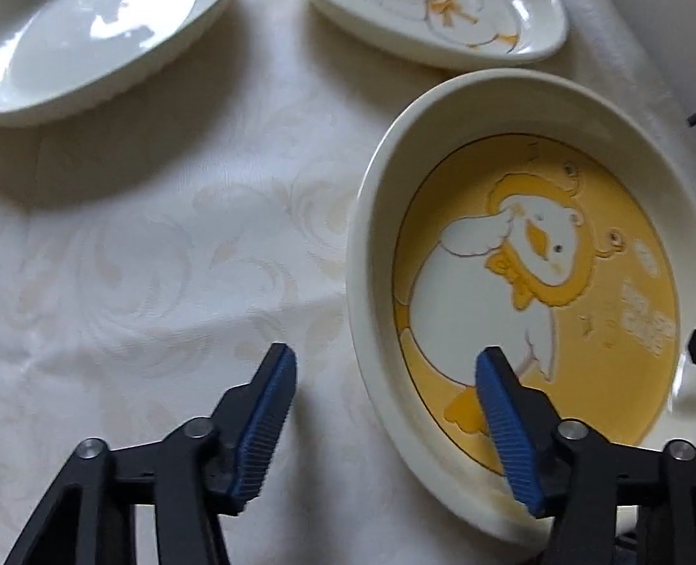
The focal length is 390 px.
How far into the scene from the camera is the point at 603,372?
125 mm

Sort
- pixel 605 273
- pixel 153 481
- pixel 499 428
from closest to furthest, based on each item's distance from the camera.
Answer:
pixel 153 481 < pixel 499 428 < pixel 605 273

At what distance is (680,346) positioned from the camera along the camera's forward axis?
0.128 m

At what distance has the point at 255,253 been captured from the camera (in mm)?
131

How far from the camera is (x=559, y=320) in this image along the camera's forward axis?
0.131 meters

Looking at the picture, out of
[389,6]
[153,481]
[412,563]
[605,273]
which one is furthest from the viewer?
[389,6]

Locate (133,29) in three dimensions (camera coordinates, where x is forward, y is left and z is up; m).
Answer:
(0.149, 0.115, 0.126)

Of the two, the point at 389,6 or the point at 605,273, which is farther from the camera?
the point at 389,6

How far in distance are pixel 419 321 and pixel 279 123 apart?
9.3 cm

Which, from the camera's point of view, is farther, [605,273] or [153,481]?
[605,273]

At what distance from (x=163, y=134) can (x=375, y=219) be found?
9.4 centimetres

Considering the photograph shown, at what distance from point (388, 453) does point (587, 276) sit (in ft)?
0.335

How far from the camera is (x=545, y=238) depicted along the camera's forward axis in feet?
0.458

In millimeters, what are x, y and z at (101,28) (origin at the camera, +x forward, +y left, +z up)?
(147, 137, 131)

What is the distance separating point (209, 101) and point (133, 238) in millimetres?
64

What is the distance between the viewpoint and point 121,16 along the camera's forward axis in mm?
150

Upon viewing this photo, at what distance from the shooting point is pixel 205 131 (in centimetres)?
14.0

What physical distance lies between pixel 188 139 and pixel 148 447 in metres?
0.113

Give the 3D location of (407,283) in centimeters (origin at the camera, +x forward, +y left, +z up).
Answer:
(12.8, -1.9, 0.0)

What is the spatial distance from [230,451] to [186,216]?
8.7 cm

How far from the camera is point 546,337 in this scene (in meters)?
0.129

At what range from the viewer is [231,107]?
0.145 metres

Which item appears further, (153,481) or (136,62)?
(136,62)
